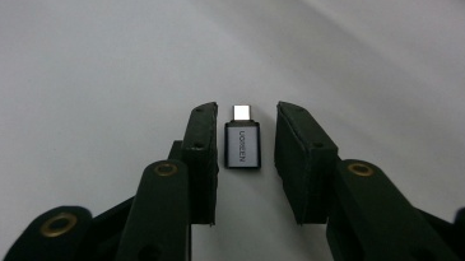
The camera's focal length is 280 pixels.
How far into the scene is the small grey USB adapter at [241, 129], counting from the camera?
~11.2 cm
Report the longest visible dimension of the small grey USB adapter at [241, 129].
~2.5 cm
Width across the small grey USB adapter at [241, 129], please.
~1.3 cm
